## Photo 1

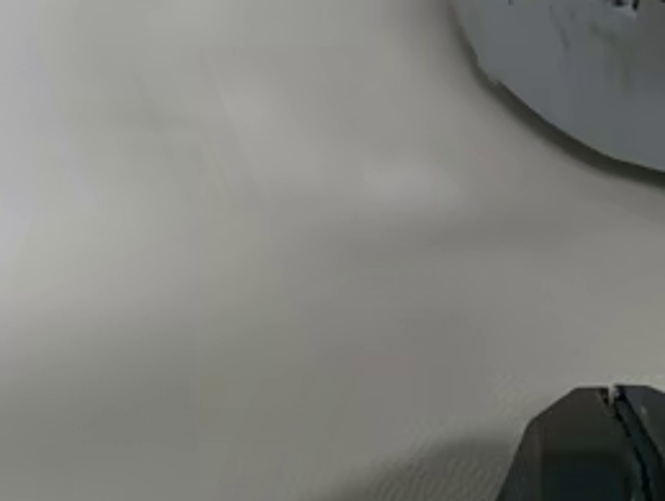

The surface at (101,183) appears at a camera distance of 130 millimeters.
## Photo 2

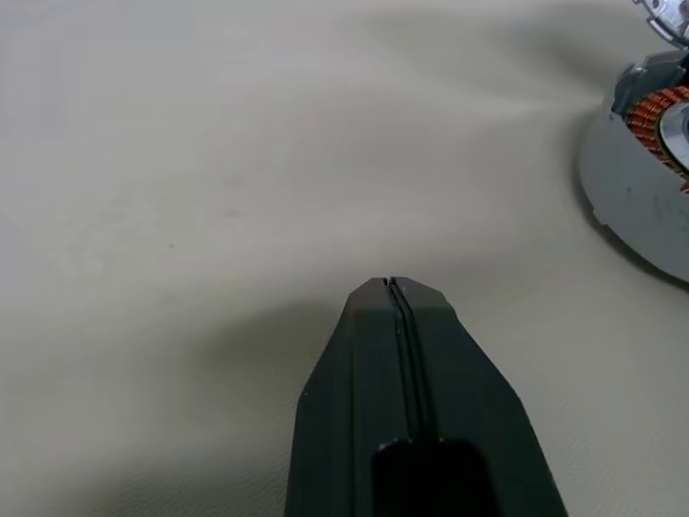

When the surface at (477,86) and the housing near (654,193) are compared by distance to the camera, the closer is the housing near (654,193).
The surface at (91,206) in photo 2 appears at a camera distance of 133 millimeters.
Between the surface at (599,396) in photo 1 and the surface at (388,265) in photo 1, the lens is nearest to the surface at (599,396) in photo 1.
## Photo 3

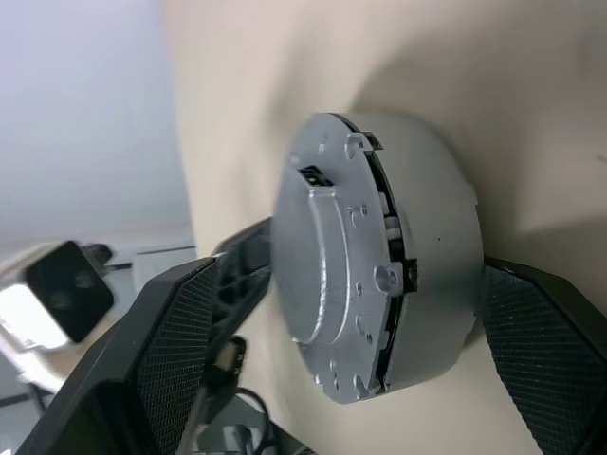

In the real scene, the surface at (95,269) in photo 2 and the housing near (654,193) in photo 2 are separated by 138 millimeters, point to point.
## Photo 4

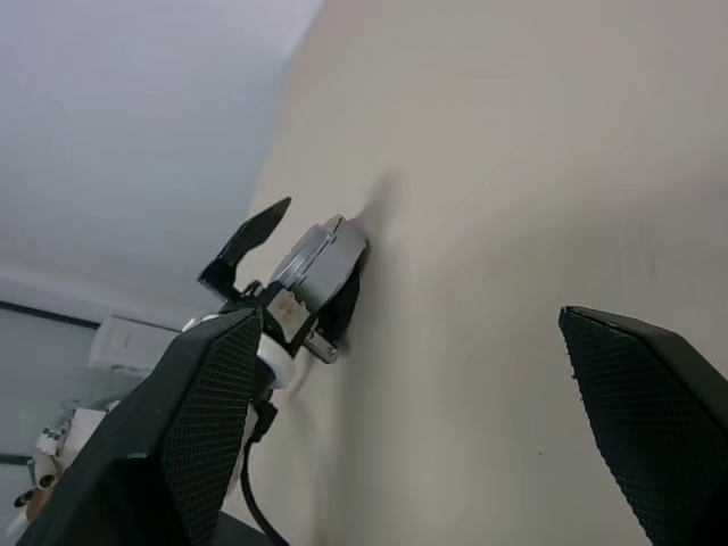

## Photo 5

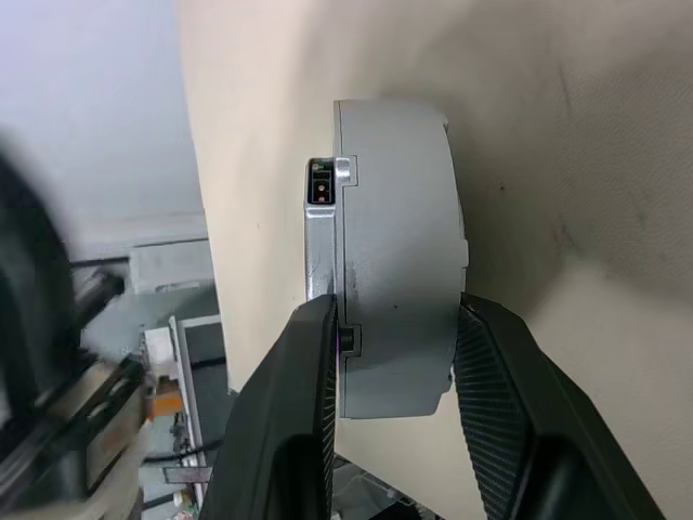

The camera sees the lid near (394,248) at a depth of 86 millimeters.
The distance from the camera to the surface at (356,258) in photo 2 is 124 millimeters.
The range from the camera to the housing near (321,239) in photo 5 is 96 millimeters.
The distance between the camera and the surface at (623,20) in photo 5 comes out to 78 millimeters.
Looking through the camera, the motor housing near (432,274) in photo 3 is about 85 millimeters away.
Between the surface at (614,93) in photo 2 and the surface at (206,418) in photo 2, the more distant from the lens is the surface at (614,93) in photo 2.
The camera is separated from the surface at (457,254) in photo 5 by 84 millimeters.
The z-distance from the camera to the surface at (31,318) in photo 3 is 144 millimeters.
